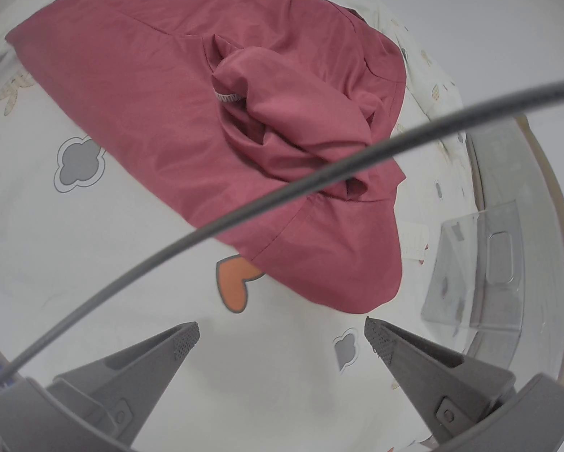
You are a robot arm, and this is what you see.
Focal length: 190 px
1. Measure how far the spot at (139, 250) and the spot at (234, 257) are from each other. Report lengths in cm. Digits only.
6.3
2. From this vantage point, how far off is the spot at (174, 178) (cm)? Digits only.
11.1
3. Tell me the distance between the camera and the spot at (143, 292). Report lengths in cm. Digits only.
9.7
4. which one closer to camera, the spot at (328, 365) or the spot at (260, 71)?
spot at (260, 71)
